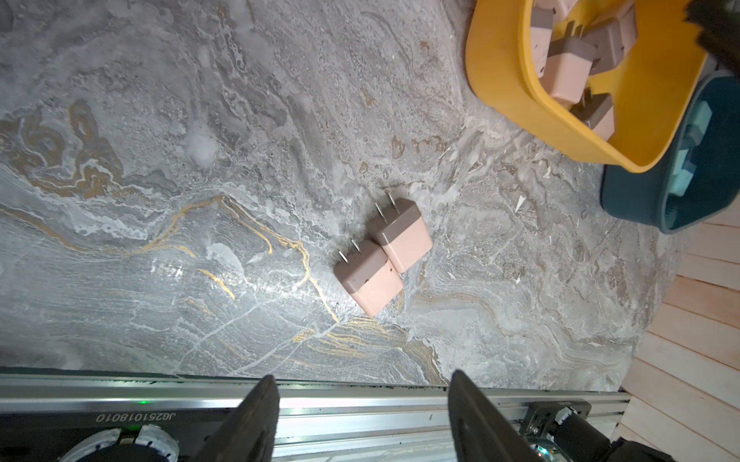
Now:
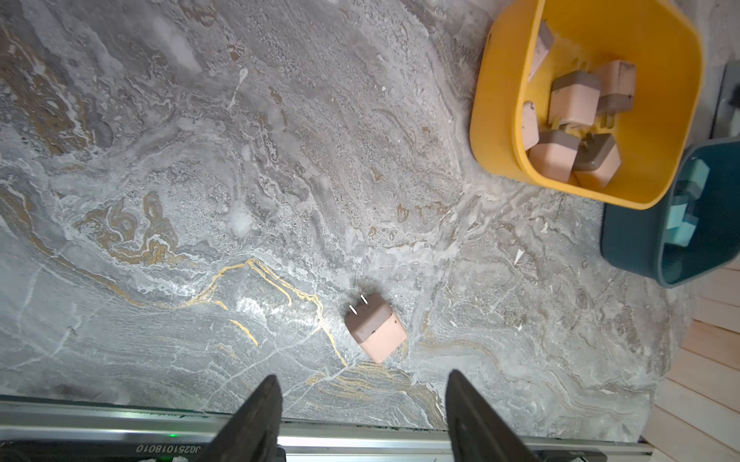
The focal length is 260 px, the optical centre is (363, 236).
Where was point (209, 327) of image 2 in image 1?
[174, 277]
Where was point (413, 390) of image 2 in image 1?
[409, 346]
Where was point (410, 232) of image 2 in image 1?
[406, 170]
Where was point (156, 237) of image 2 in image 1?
[93, 163]
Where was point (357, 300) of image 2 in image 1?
[348, 248]
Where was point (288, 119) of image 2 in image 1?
[257, 15]
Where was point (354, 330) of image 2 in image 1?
[345, 280]
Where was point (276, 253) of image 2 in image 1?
[250, 189]
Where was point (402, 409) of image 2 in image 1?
[398, 366]
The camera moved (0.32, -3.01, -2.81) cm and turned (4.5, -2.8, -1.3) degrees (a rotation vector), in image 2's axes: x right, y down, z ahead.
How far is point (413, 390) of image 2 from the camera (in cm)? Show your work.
Same point in image 1: (409, 346)
Lens distortion: small, but non-square pixels can throw off triangulation
Depth by eye ≈ 28.6 cm
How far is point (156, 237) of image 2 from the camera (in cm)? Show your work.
Same point in image 1: (93, 163)
Lens distortion: small
Corrected for the turn = (93, 163) rotated by (-4.5, 2.8, 1.3) degrees = (124, 182)
Parallax in y = 182 - 237 = -55 px
Pixels from centre = 182 - 236 = -54 px
Depth = (focal length * move down - pixels from centre * move ahead) / parallax = (260 * (-3.01) - (-54) * (-2.81)) / (-55) = (-782.6 - 151.74) / (-55) = -934.34 / (-55) = 17.0 cm
